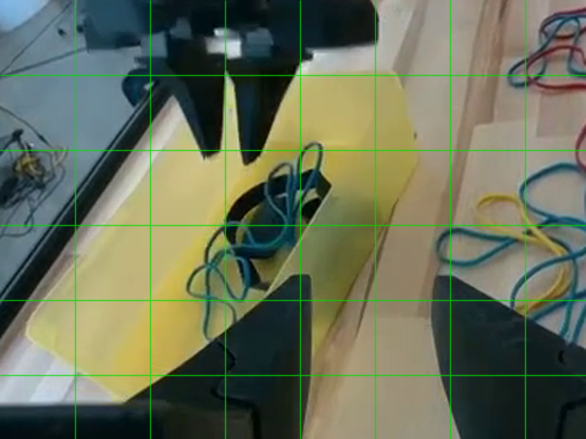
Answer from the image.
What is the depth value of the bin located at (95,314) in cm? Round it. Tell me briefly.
The camera is 40 cm from the bin located at (95,314).
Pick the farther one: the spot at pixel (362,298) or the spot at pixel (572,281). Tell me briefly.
That's the spot at pixel (362,298).
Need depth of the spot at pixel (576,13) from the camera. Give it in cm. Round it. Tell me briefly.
I'd estimate 39 cm.
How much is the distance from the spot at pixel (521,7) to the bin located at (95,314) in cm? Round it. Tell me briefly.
They're about 42 cm apart.
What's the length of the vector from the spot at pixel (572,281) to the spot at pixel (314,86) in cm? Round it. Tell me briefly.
I get 23 cm.
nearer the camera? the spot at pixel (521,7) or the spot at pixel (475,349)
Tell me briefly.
Looks like the spot at pixel (475,349).
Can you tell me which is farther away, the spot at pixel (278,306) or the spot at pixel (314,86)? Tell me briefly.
That would be the spot at pixel (314,86).
